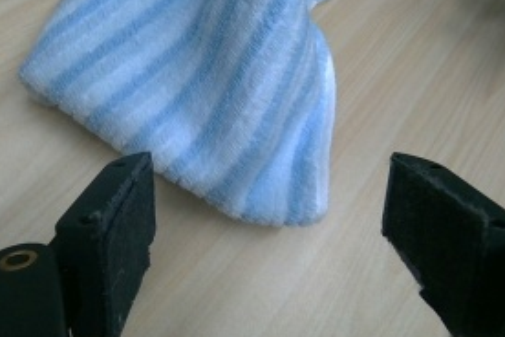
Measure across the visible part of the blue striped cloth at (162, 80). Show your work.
Actual size ≈ 13.7 cm
Endpoints: (22, 80), (333, 80)
Size in the image = 333 − 22 = 311 px
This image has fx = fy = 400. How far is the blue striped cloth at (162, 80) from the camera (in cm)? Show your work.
Distance = focal length × actual size / size in the image = 400 × 13.7 / 311 = 17.6 cm
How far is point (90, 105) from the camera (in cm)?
15.8
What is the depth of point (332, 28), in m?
0.25
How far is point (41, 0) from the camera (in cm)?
19.2
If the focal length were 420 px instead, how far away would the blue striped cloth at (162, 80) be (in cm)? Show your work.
Distance = focal length × actual size / size in the image = 420 × 13.7 / 311 = 18.5 cm
